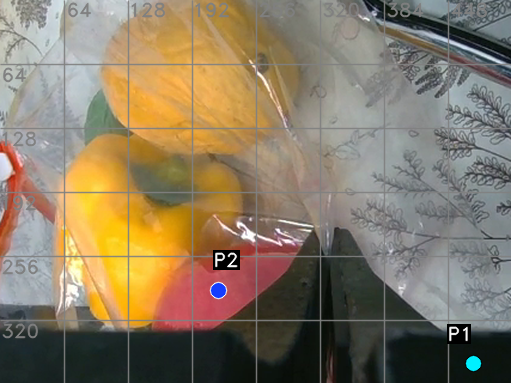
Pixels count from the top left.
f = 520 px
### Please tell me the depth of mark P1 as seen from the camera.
3 cm

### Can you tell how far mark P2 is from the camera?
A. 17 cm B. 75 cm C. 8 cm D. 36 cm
A

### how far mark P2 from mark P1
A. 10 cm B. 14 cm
B

